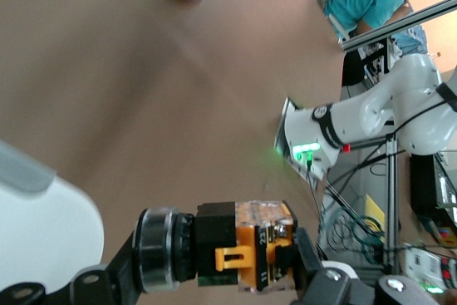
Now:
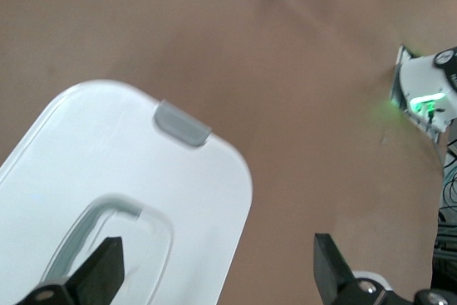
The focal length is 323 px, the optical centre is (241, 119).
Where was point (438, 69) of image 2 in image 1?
[315, 122]
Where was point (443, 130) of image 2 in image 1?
[320, 178]
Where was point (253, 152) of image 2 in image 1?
[125, 198]
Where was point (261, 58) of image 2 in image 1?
[145, 98]
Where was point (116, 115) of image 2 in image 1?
out of view
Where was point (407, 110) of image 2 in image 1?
[289, 157]
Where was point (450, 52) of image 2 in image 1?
[325, 108]
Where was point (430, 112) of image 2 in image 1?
[309, 161]
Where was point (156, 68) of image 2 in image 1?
[13, 98]
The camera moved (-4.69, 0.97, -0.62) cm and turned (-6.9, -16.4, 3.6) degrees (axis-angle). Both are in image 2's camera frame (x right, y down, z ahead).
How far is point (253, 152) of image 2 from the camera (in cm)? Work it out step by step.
In image 1: (125, 198)
Lens distortion: small
Without the rotation = (125, 198) rotated by (6.9, 16.4, -3.6) degrees = (227, 158)
Parallax in x = 227 - 253 = -26 px
Pixels from centre = 227 - 241 = -14 px
Depth = (focal length * move right - pixels from centre * move ahead) / parallax = (323 * (-4.69) - (-14) * (-0.62)) / (-26) = (-1514.87 - 8.68) / (-26) = -1523.55 / (-26) = 58.6 cm
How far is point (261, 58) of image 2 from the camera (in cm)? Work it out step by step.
In image 1: (145, 98)
Lens distortion: small
Without the rotation = (145, 98) rotated by (6.9, 16.4, -3.6) degrees = (237, 63)
Parallax in x = 237 - 261 = -24 px
Pixels from centre = 237 - 241 = -4 px
Depth = (focal length * move right - pixels from centre * move ahead) / parallax = (323 * (-4.69) - (-4) * (-0.62)) / (-24) = (-1514.87 - 2.48) / (-24) = -1517.35 / (-24) = 63.2 cm
